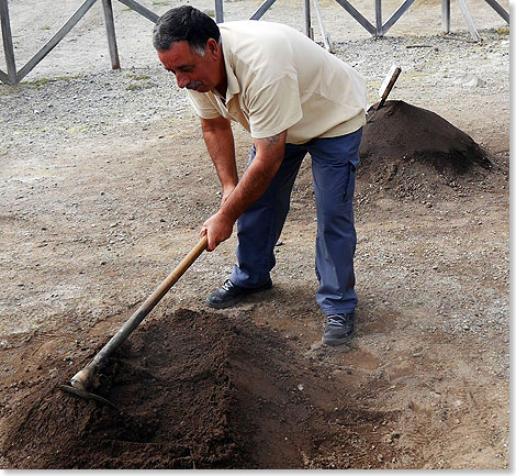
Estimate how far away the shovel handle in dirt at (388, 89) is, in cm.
625.8
